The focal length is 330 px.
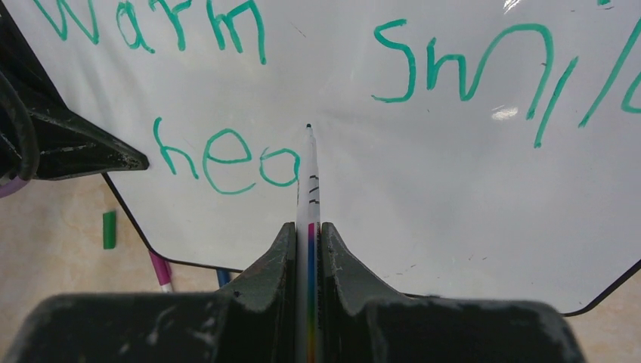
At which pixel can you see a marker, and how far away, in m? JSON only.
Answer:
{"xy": [308, 174], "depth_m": 0.158}

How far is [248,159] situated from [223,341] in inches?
8.09

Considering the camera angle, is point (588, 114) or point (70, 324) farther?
point (588, 114)

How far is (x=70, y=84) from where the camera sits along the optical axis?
21.1 centimetres

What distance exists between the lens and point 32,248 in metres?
0.380

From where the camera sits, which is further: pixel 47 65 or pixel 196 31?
pixel 47 65

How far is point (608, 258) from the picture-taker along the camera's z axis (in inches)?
9.32

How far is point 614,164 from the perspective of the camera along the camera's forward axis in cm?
18.6

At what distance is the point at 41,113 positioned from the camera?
0.212 metres

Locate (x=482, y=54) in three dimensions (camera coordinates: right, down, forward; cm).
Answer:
(7.8, -6.3, 15.7)

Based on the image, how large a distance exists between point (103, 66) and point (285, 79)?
115 millimetres

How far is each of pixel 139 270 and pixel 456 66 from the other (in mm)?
376

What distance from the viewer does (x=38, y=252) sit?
379 millimetres

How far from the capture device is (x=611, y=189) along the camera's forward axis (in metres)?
0.197

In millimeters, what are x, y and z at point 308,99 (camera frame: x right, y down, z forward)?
(-7, -49, 189)

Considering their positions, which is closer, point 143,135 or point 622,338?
point 143,135

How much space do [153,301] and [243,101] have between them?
7.02 inches

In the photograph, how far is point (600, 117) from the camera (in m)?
0.169
